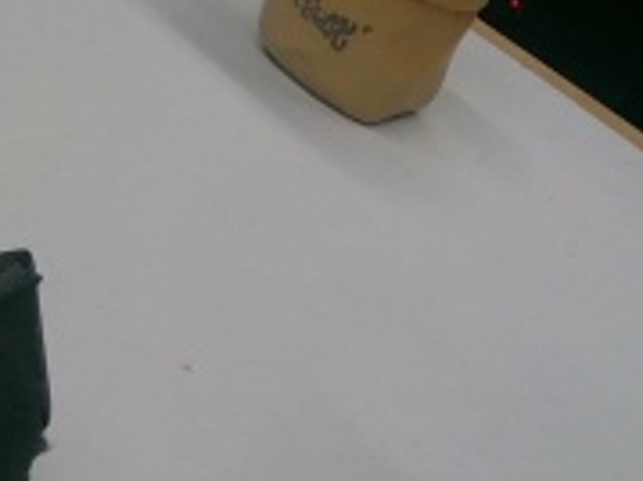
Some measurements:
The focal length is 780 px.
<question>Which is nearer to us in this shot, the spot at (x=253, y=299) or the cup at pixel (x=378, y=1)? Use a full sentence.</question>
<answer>In the comparison between the spot at (x=253, y=299) and the cup at pixel (x=378, y=1), the closer to the camera is the spot at (x=253, y=299).</answer>
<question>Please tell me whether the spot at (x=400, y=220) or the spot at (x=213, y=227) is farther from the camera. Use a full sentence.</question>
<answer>Of the spot at (x=400, y=220) and the spot at (x=213, y=227), the more distant from the viewpoint is the spot at (x=400, y=220).</answer>
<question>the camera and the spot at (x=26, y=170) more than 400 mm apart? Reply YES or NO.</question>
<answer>NO</answer>
